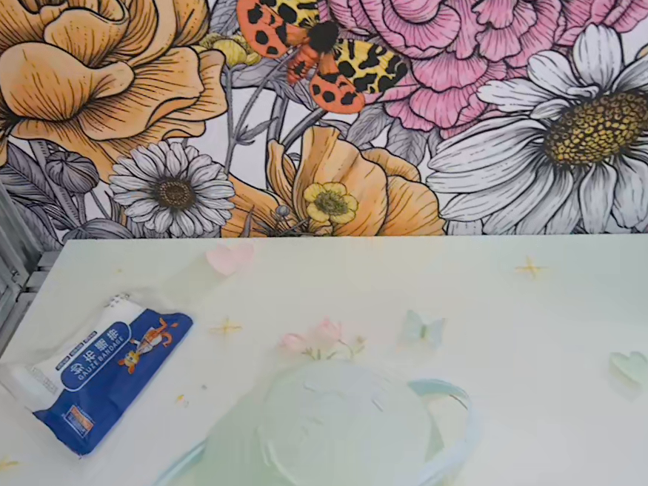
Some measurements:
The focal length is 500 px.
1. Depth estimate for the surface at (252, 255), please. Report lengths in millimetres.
568 mm.
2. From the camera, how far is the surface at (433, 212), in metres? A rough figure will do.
That's 0.56 m.
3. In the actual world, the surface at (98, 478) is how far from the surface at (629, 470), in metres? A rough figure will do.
Just about 0.42 m.
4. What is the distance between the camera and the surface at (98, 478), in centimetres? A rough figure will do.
That's 41 cm.
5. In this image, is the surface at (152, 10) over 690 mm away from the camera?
no
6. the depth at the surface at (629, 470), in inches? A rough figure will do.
Its depth is about 15 in.
